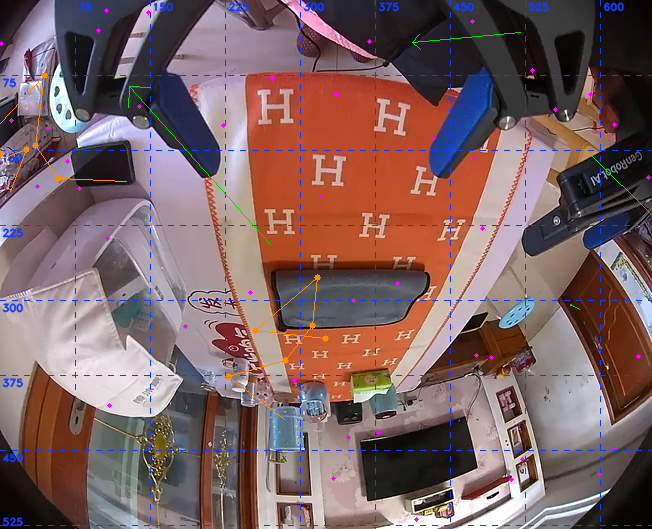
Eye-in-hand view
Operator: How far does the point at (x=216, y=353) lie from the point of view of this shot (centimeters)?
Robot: ~65.7 centimetres.
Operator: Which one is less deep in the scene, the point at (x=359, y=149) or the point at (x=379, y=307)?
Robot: The point at (x=359, y=149).
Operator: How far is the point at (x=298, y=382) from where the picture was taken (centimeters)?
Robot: ~80.7 centimetres.
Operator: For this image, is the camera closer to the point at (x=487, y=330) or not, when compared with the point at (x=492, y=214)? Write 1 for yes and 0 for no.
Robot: 0
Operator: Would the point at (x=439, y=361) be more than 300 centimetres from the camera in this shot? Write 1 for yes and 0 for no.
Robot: 0
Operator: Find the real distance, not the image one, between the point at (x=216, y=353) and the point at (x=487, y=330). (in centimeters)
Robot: ~254.8 centimetres.
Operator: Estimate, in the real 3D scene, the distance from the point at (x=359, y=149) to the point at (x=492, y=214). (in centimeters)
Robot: ~29.0 centimetres.
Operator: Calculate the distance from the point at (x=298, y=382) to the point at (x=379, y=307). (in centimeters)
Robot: ~50.5 centimetres.
